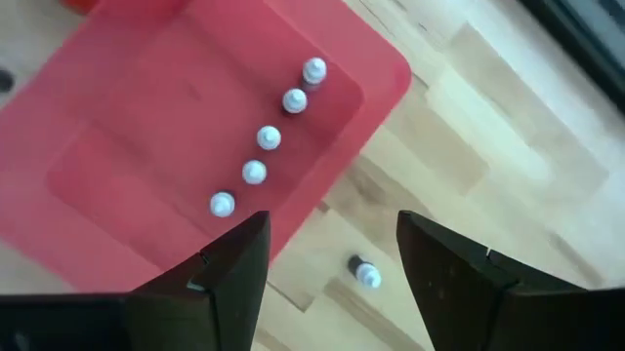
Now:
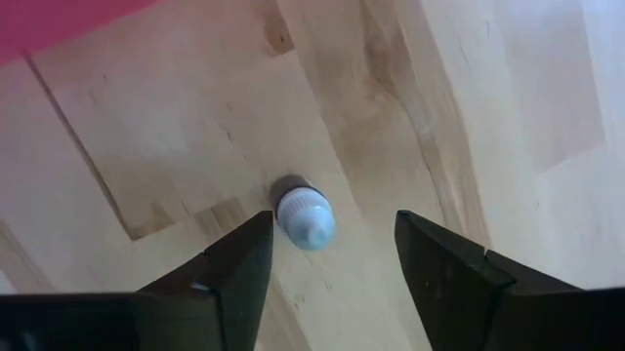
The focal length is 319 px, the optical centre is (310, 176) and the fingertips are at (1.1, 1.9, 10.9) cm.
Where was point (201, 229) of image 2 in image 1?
[327, 296]
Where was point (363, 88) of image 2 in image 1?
[363, 206]
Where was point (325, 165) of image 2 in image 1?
[368, 248]
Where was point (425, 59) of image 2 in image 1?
[384, 181]
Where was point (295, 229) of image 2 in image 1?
[367, 281]
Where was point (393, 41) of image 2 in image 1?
[367, 181]
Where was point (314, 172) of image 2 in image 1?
[365, 253]
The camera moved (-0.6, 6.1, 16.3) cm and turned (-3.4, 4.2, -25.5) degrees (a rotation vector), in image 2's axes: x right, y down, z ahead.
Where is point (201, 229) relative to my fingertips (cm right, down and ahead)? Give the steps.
Match in image 1: (327, 296)
Lens distortion: small
With the camera's turn undone = (327, 296) rotated by (3.4, -4.2, 25.5) degrees = (256, 267)
Parallax in x = 256 - 201 = 55 px
Pixels from centre = 256 - 310 = -54 px
Depth = (focal length * move right - pixels from centre * move ahead) / parallax = (319 * (-0.6) - (-54) * 16.3) / 55 = (-191.4 - (-880.2)) / 55 = 688.8 / 55 = 12.5 cm
Right of the camera = (x - centre x) * depth / focal length = (201 - 310) * 12.5 / 319 = -4.3 cm
Down from the camera = (y - centre y) * depth / focal length = (229 - 176) * 12.5 / 319 = 2.1 cm
Offset = (right, down, depth) - fingertips = (-4.3, 2.1, 12.5) - (1.1, 1.9, 10.9) = (-5.4, 0.2, 1.6) cm
If I closed now, would that point be between the fingertips? no
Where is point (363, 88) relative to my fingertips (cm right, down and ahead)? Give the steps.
Match in image 1: (363, 206)
Lens distortion: small
With the camera's turn undone = (363, 206) rotated by (3.4, -4.2, 25.5) degrees = (326, 202)
Parallax in y = 202 - 88 = 114 px
Pixels from centre = 202 - 176 = 26 px
Depth = (focal length * move down - pixels from centre * move ahead) / parallax = (319 * 6.1 - 26 * 16.3) / 114 = (1945.9 - 423.8) / 114 = 1522.1 / 114 = 13.4 cm
Right of the camera = (x - centre x) * depth / focal length = (363 - 310) * 13.4 / 319 = 2.2 cm
Down from the camera = (y - centre y) * depth / focal length = (88 - 176) * 13.4 / 319 = -3.7 cm
Offset = (right, down, depth) - fingertips = (2.2, -3.7, 13.4) - (1.1, 1.9, 10.9) = (1.1, -5.6, 2.5) cm
If I closed now, would that point be between the fingertips? no
